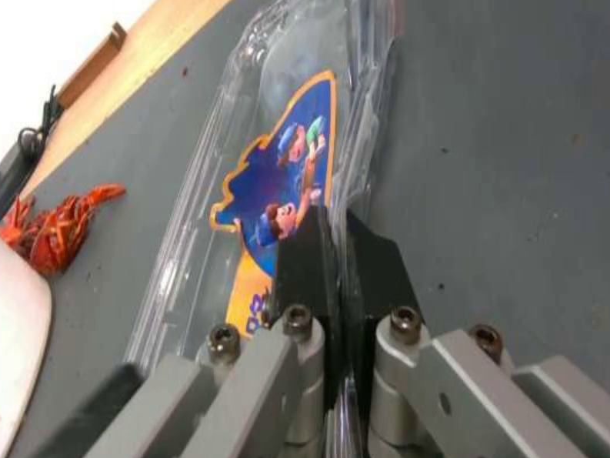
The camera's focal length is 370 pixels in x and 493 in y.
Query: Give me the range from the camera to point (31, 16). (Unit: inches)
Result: 21.9 in.
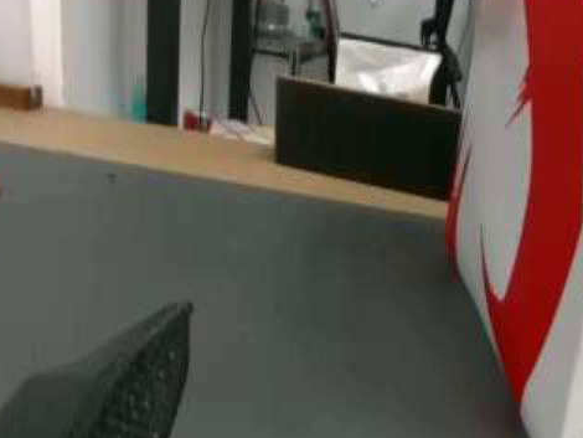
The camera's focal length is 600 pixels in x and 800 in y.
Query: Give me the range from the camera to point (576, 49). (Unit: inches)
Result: 9.2 in.
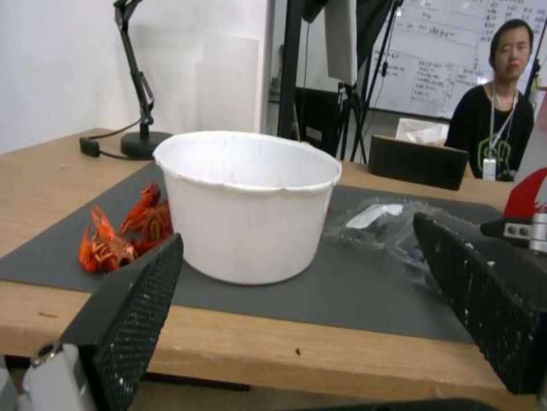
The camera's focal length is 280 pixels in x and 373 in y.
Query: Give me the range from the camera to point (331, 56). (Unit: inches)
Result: 59.7 in.
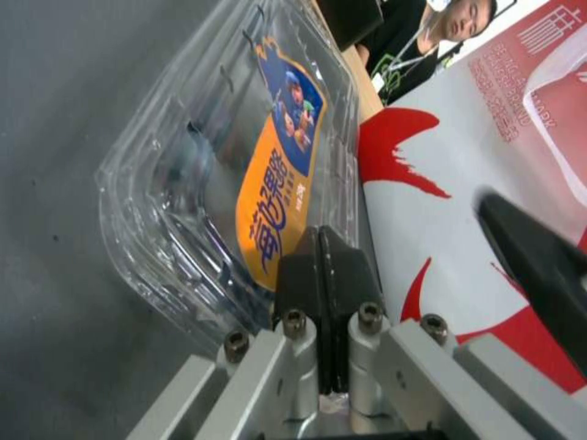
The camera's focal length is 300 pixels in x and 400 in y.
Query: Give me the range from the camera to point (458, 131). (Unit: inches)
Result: 11.5 in.
